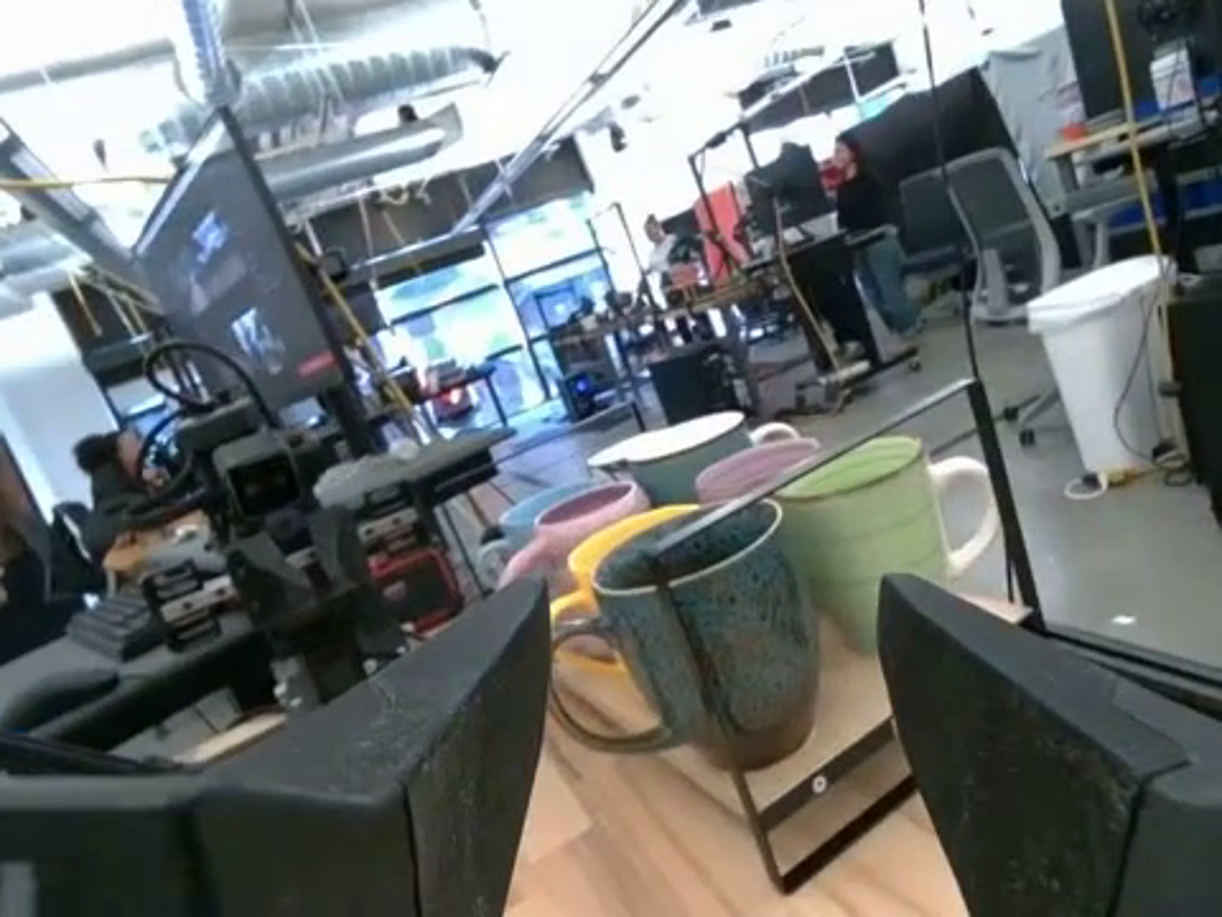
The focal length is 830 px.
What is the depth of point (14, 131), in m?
3.892
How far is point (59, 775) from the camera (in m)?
0.638
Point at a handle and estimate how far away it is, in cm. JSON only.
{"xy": [961, 469], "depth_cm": 46.2}
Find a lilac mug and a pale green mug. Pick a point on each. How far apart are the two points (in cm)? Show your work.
Lilac mug: pixel (614, 500), depth ≈ 59.5 cm
Pale green mug: pixel (864, 526), depth ≈ 42.9 cm
Offset across the image ≈ 13.6 cm
Depth offset = 59.5 - 42.9 = 16.6 cm
Straight-line distance = sqrt(offset across the image^2 + depth offset^2) = sqrt(13.6^2 + 16.6^2) = 21.5 cm
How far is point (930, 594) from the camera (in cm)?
9.8
